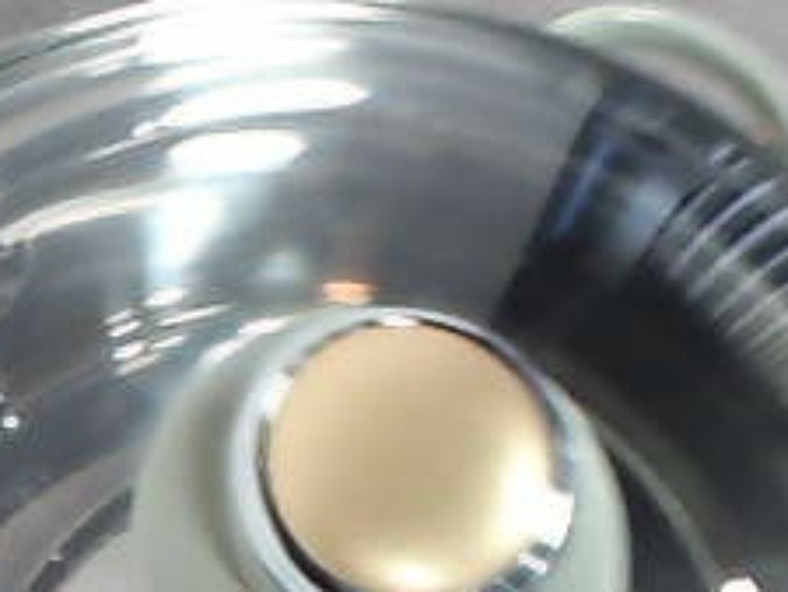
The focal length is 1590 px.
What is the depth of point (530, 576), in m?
0.206
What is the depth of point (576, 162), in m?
0.329
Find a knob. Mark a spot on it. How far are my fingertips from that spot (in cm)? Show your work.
Where the fingertips would meet: pixel (487, 434), depth: about 13.3 cm
Knob: pixel (411, 481), depth: about 20.9 cm
Ahead = object depth - fingertip depth = 20.9 - 13.3 = 7.6 cm
Right of the fingertips: about -1.0 cm
Down from the fingertips: about 2.2 cm
Distance = sqrt(ahead^2 + right^2 + down^2) = sqrt(7.6^2 + (-1.0)^2 + 2.2^2) = 8.0 cm
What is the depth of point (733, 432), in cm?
34.0
